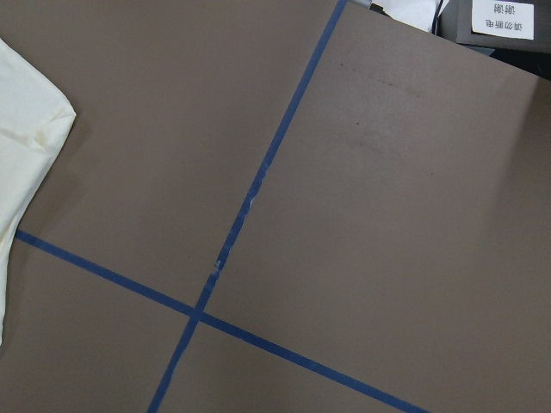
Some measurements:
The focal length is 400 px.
Along the camera's viewing axis, the spot at 430,76 is 460 mm out.
From the lens, the spot at 392,268 is about 431 mm away.
In camera coordinates, the spot at 226,305 has a depth of 425 mm.
From the lens, the spot at 364,290 is about 427 mm away.
The vector from the spot at 364,290 to the spot at 304,174 has a length of 142 mm.
Relative to the camera, the spot at 13,233 sits at a depth of 426 mm.
The range from the camera to the spot at 450,226 is 437 mm.
The distance from the spot at 392,268 to the spot at 450,226 is 80 mm.
